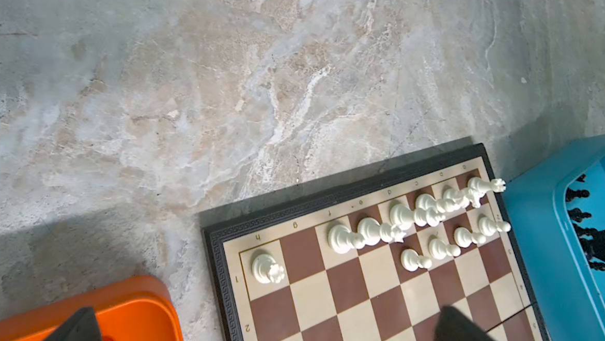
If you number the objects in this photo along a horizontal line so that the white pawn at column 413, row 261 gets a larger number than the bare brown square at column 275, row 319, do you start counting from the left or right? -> Left.
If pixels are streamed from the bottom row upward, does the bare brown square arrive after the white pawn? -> No.
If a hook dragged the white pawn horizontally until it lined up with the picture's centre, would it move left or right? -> Left.
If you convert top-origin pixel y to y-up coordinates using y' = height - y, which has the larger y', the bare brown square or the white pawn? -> The white pawn.
